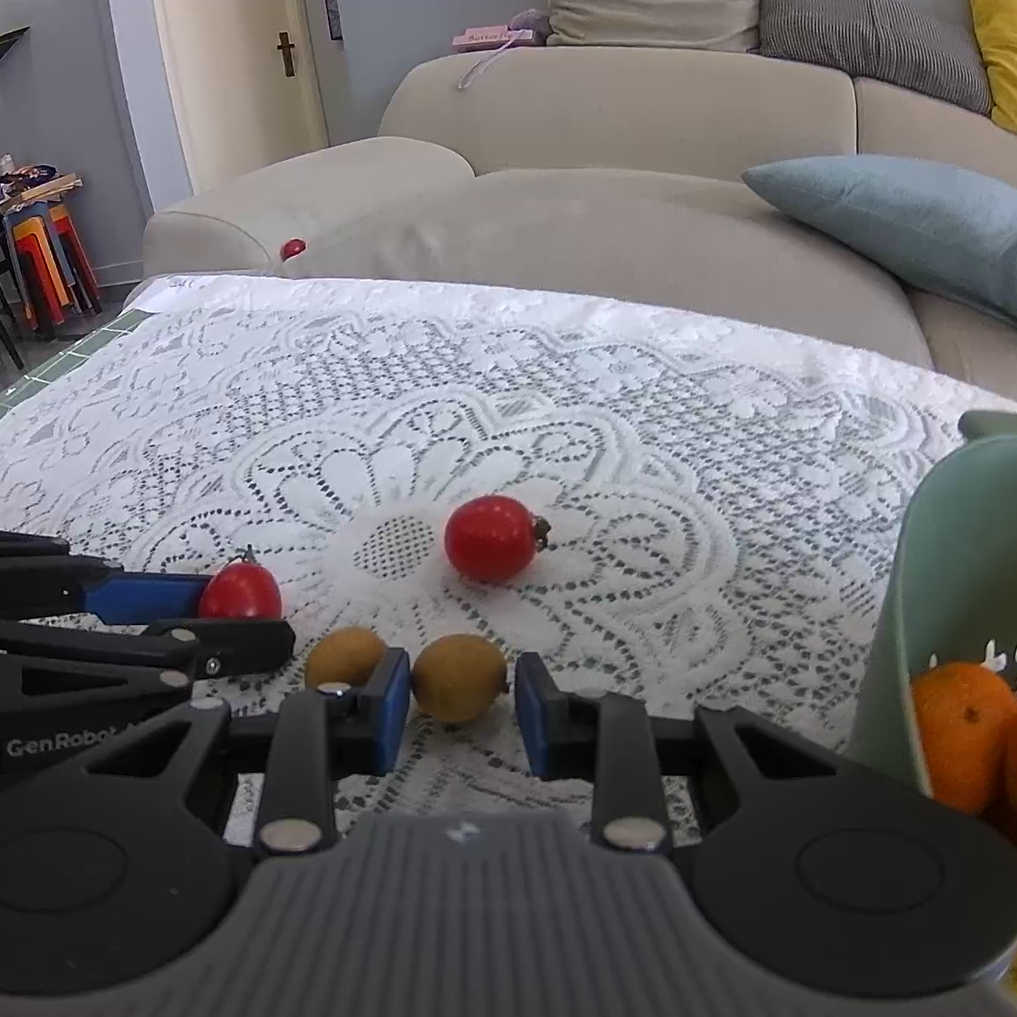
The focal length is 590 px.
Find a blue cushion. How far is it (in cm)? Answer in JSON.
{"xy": [913, 213], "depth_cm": 38.3}
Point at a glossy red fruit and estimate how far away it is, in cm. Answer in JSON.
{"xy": [496, 534], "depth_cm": 20.0}
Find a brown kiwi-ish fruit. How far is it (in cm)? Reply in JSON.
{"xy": [457, 672], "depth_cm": 14.1}
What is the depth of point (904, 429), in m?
0.256
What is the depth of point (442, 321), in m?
0.399
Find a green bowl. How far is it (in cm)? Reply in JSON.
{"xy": [965, 566], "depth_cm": 12.8}
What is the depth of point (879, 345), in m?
0.366
